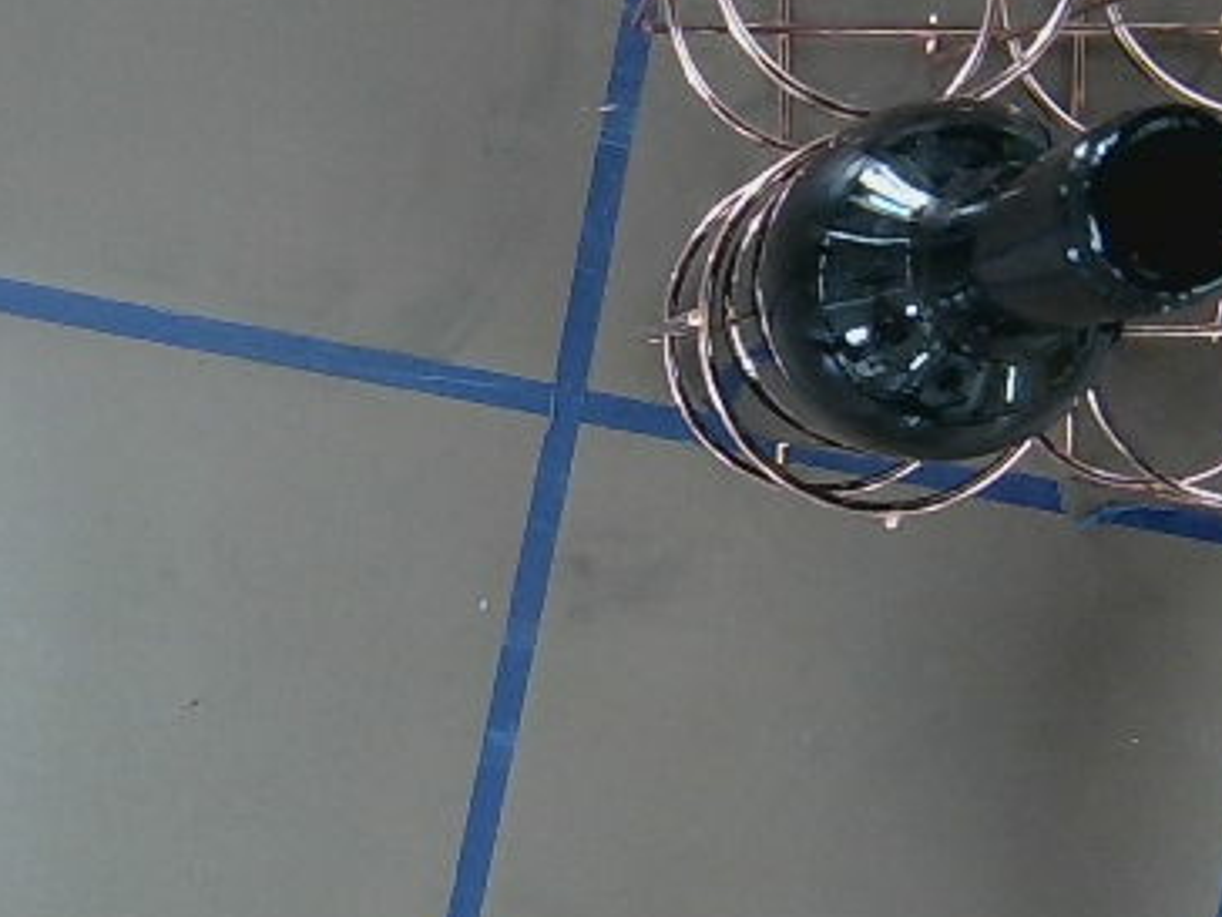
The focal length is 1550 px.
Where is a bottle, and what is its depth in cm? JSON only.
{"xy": [958, 267], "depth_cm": 27.0}
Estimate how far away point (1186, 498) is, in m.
0.408
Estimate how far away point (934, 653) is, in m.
0.474
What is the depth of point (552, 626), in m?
0.468
